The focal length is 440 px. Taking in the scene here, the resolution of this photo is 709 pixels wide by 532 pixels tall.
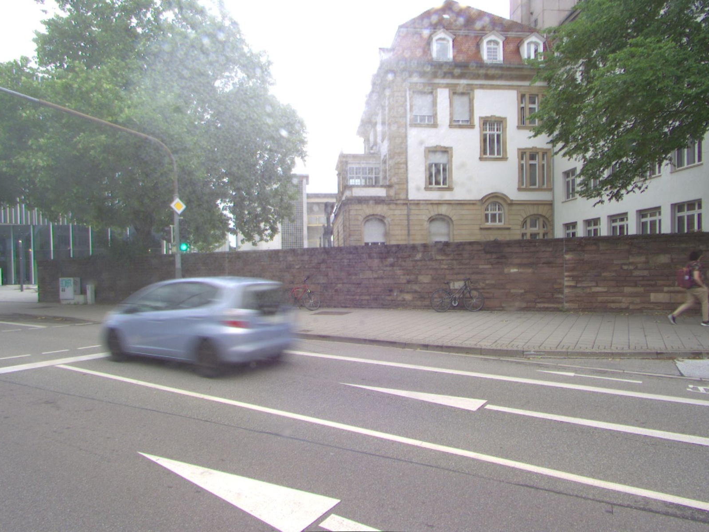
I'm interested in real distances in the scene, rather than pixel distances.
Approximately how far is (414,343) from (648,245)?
27.5 ft

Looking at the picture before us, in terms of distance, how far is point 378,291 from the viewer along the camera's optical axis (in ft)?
52.3

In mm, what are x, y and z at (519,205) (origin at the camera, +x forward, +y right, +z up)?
(31626, 11943, 4204)

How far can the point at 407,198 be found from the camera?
30.9 metres

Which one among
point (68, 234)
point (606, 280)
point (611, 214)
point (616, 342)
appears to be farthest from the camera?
point (68, 234)

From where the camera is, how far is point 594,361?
790 cm

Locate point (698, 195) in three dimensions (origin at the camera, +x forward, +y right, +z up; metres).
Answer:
(19.96, 15.68, 3.07)

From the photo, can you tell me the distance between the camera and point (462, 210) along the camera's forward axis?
31221mm

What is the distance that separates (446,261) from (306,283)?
554 centimetres

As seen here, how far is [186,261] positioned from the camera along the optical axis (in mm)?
19702

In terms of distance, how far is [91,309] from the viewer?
18941mm

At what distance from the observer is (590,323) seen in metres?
11.4

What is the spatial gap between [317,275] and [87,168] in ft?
31.6

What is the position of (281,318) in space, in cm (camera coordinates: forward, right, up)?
(646, -109, -74)

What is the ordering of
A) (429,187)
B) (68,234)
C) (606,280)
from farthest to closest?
(68,234)
(429,187)
(606,280)

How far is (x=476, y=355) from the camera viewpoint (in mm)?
8539

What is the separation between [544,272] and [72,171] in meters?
16.9

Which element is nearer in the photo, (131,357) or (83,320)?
(131,357)

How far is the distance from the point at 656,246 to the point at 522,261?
3636 millimetres

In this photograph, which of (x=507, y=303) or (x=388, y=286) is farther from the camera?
(x=388, y=286)

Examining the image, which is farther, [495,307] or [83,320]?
[83,320]

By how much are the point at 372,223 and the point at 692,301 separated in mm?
21817

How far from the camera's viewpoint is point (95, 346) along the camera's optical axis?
9.51 meters
